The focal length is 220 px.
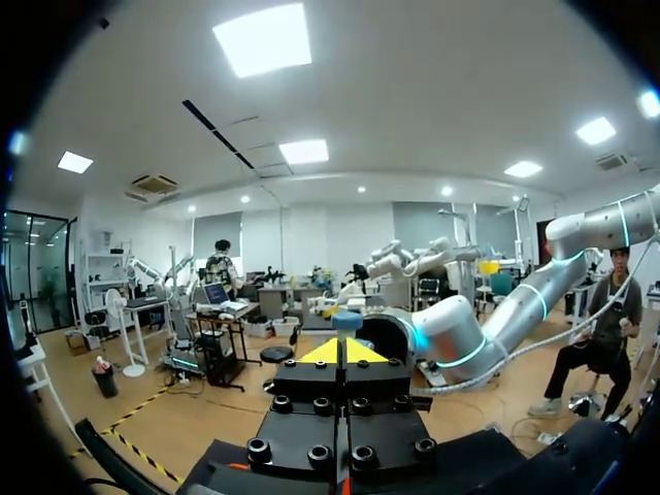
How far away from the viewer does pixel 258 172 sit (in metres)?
3.155

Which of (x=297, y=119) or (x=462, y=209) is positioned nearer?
(x=297, y=119)

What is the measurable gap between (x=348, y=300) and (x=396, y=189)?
3.002 metres

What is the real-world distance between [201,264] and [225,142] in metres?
3.348

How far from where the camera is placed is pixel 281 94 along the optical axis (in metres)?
1.465

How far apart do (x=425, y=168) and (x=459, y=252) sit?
2.263 m

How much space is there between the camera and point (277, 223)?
4.433 meters

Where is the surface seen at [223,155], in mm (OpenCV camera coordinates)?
(-1542, -1360, 2357)

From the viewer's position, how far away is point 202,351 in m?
1.757

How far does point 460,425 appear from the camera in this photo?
3.339 ft

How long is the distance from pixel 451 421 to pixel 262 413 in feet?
4.721

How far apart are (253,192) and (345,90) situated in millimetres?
2745

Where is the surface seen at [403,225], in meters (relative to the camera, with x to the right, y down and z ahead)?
(1.413, -0.733, 4.703)

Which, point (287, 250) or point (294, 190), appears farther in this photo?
point (287, 250)

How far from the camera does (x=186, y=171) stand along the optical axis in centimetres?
251.1

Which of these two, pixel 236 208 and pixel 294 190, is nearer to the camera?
pixel 294 190

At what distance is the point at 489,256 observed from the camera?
181.56 inches

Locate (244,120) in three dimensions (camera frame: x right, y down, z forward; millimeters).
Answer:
(-961, -1394, 1733)

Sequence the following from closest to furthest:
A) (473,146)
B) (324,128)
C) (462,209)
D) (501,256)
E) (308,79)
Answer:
(308,79), (324,128), (473,146), (501,256), (462,209)

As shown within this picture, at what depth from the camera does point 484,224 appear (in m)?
4.909

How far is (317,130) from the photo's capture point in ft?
7.118

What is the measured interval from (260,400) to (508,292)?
2.608m

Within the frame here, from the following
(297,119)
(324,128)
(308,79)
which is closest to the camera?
(308,79)
